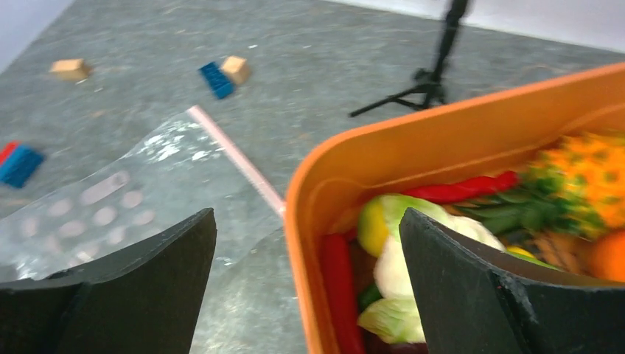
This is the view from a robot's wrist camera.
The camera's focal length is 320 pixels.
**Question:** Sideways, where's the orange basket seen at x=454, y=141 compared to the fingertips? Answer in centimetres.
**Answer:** right 14.1

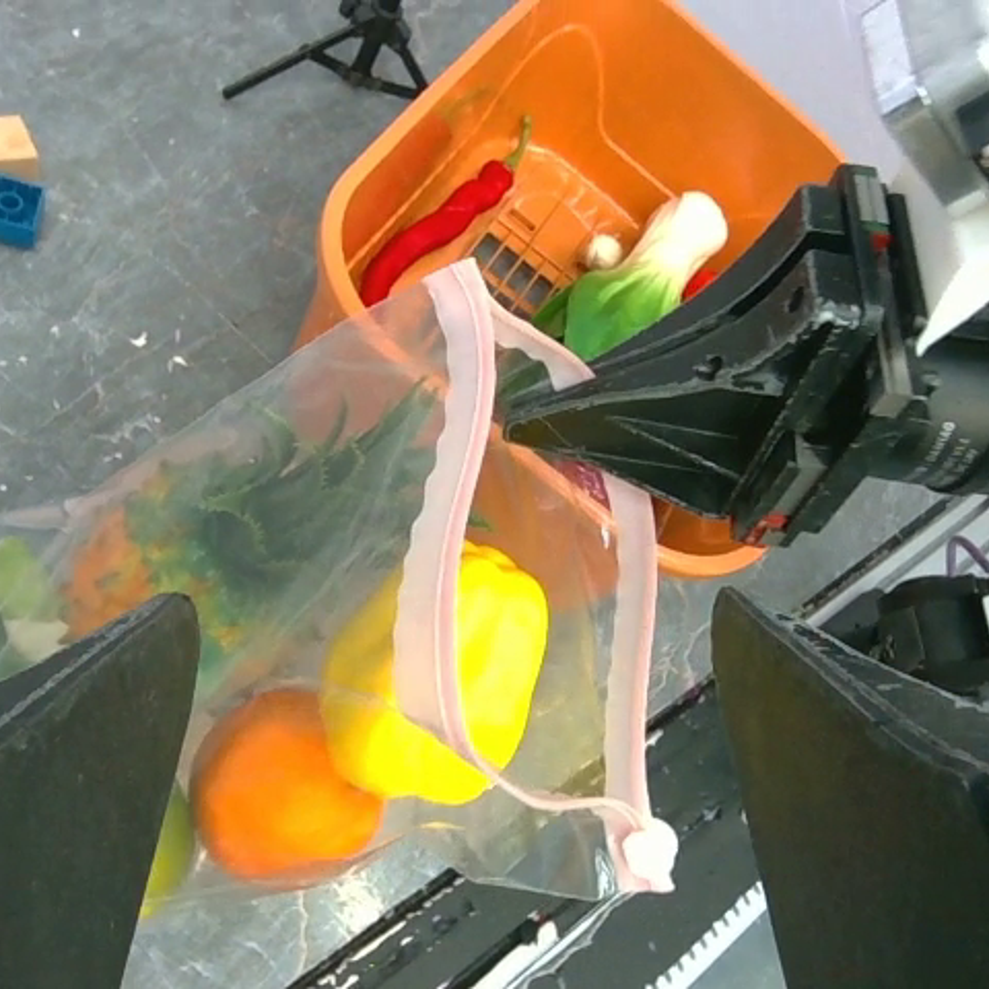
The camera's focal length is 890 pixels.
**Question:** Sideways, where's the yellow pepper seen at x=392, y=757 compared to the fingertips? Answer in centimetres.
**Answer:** left 2.2

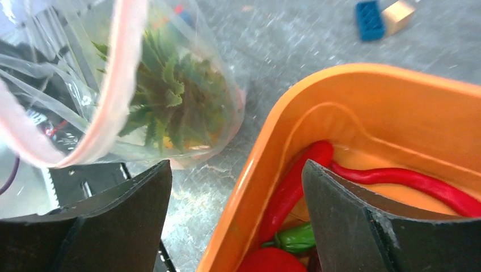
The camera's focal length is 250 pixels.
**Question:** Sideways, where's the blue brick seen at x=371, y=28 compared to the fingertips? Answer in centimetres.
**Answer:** right 20.5

